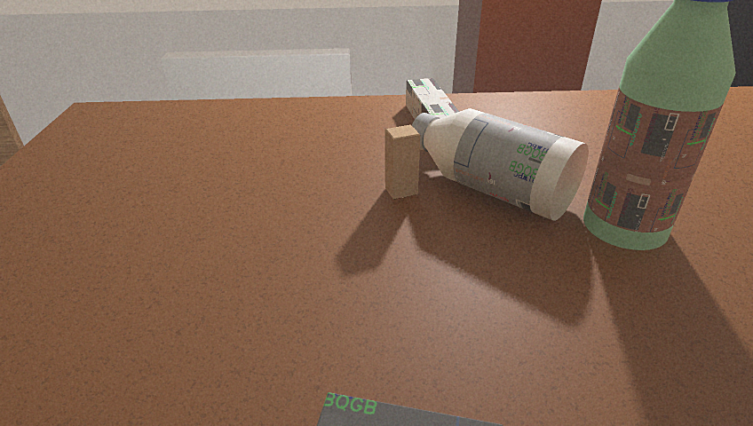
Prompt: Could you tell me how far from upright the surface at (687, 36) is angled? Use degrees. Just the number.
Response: 25

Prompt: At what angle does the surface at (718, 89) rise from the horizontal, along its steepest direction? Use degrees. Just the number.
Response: 90

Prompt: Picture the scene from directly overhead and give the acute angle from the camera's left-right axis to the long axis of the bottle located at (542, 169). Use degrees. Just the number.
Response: 41

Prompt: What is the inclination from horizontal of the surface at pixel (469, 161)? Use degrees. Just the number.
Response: 79

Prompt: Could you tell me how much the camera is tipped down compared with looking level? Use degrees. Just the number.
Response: 35

